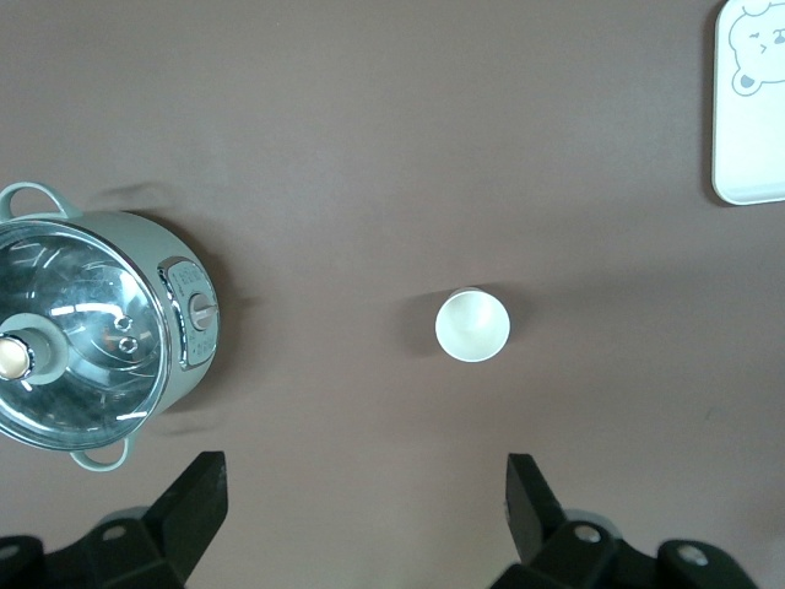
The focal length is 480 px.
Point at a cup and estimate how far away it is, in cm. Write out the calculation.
Location: (472, 322)
Edges: (456, 358), (488, 293)
Size in the image = sqrt((488 - 456)**2 + (358 - 293)**2) = 72 px
True size ~ 8.0 cm
Distance = focal length * true size / size in the image = 480 * 8.0 / 72 = 53.3 cm
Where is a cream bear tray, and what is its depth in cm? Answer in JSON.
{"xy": [751, 27], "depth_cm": 50.1}
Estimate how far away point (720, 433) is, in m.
0.59
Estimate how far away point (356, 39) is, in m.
0.53
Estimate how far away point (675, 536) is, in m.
0.63
